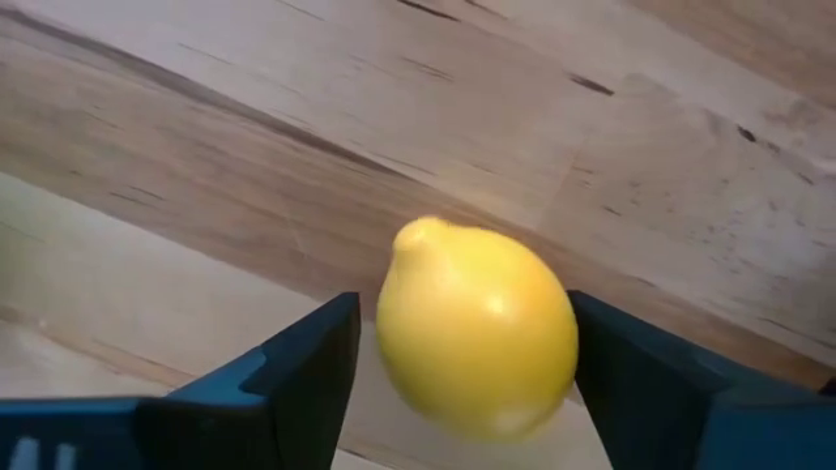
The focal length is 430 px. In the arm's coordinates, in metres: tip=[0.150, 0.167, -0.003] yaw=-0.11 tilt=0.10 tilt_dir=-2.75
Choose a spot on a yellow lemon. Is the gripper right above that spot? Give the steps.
Yellow lemon: at (477, 341)
Where the gripper would land: (463, 308)
Error right in the picture ≈ 0.002 m
Error up in the picture ≈ 0.007 m, after correcting for the viewing angle (in raw pixels, the point is below the landing spot)
Picture right, in the arm's axes = (cos(yaw), sin(yaw)) = (cos(-0.11), sin(-0.11)) = (0.994, -0.110)
Picture up, in the arm's axes = (-sin(yaw), cos(yaw)) = (0.110, 0.994)
Move = error right × picture right + error up × picture up = 0.002 × (0.994, -0.110) + 0.007 × (0.110, 0.994) = (0.003, 0.007) m
Goal = tip + move = (0.150, 0.167) + (0.003, 0.007) = (0.153, 0.174) m
Distance to move = √(0.003² + 0.007²) = 0.008 m
Lined up (within 0.02 m)? 0.008 < 0.02, so yes
